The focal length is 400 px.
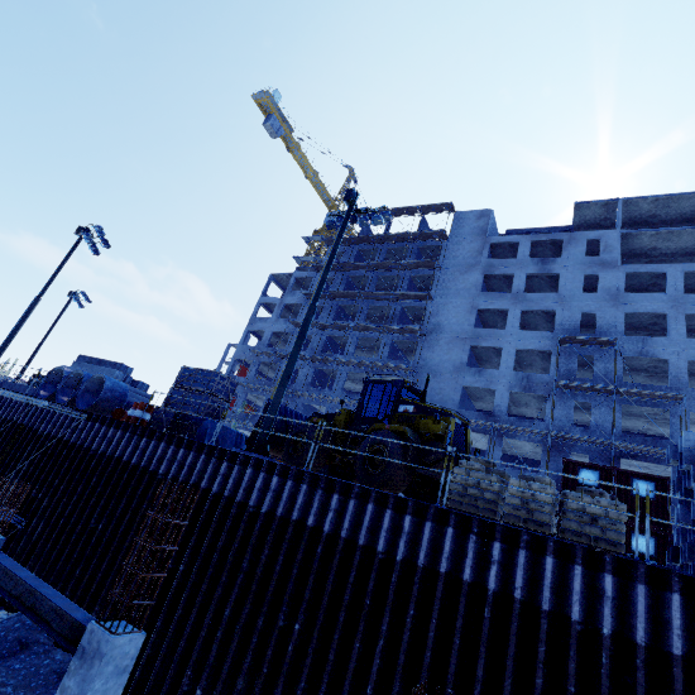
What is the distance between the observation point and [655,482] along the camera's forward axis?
20064 mm

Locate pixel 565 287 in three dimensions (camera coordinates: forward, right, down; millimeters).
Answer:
(35121, 19630, -5414)

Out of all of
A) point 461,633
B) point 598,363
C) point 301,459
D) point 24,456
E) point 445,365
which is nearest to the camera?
point 461,633

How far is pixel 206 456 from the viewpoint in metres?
13.1

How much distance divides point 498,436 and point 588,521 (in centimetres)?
2461

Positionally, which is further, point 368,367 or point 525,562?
point 368,367

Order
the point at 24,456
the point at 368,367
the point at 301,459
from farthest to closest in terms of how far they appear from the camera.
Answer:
the point at 368,367 → the point at 24,456 → the point at 301,459

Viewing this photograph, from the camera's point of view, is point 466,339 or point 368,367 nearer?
point 466,339

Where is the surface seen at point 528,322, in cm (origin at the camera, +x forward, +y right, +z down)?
(3873, 1786, -245)

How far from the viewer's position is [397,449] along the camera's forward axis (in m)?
12.4

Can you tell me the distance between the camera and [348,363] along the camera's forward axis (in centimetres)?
4119

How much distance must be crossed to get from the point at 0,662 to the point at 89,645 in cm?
827

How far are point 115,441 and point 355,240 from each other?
38.6 m

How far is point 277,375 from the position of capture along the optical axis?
4576 centimetres

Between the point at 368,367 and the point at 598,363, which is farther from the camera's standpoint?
the point at 368,367

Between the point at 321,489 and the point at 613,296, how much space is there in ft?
108

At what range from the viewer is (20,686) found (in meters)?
10.7

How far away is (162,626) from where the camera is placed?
11.1 meters

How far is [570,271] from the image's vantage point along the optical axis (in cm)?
3561

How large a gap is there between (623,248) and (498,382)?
18.4 m

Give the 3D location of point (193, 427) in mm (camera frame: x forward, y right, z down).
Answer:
(15439, -5641, 2942)

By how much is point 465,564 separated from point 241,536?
5.97 metres

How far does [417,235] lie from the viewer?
4452 centimetres
